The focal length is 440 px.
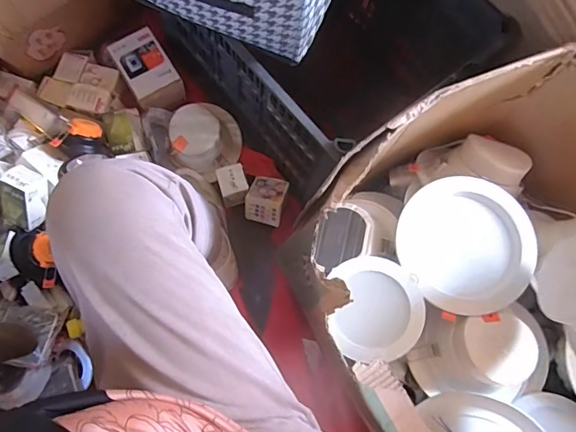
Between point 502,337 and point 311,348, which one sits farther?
point 311,348

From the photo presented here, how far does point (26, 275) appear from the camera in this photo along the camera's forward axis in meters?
0.67

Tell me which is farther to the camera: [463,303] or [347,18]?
[347,18]

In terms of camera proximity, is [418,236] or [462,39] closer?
[418,236]

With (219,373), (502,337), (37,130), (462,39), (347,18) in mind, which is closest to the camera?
(219,373)

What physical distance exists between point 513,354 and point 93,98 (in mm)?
791

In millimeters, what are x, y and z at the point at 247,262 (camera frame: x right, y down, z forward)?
(-82, 89, 835)

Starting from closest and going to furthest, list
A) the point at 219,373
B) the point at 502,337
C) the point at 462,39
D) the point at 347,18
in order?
the point at 219,373 < the point at 502,337 < the point at 462,39 < the point at 347,18

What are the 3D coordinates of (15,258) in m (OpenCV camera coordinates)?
(-0.432, 0.067, 0.646)

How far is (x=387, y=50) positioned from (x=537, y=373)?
630 millimetres

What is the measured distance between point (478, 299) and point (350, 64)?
55.0cm

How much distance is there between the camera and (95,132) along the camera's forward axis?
738 millimetres

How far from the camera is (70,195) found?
14.46 inches

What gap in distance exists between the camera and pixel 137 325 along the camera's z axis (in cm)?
35.4

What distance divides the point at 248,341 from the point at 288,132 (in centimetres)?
39.1

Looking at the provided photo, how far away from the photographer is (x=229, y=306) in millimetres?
403

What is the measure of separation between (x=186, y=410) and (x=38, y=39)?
747 millimetres

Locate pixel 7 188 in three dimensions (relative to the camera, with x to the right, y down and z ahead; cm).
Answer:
(-43.2, -4.3, 62.8)

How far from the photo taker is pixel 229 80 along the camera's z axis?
79.3 centimetres

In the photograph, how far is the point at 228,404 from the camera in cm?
36.4

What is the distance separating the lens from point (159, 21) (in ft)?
2.78

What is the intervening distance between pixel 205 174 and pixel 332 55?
1.193 feet

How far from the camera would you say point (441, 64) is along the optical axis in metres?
0.84
